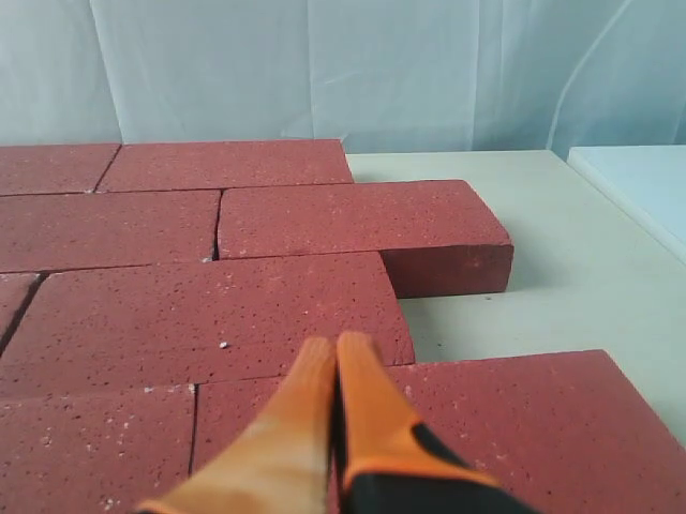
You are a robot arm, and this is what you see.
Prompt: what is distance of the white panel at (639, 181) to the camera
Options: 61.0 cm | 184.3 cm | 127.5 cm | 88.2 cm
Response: 61.0 cm

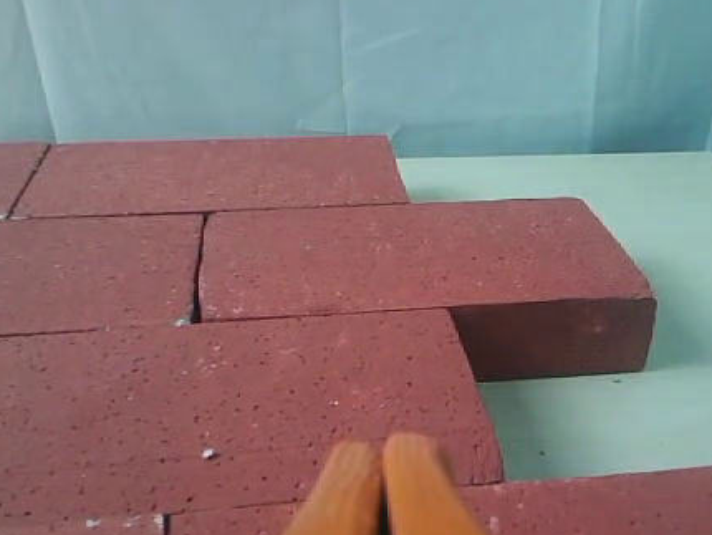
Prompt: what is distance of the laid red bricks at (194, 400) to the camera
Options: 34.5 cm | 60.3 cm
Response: 34.5 cm

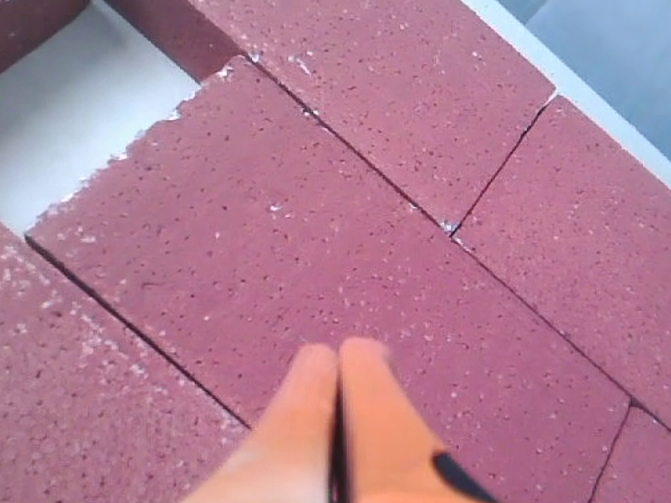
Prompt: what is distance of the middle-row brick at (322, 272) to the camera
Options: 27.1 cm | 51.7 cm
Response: 27.1 cm

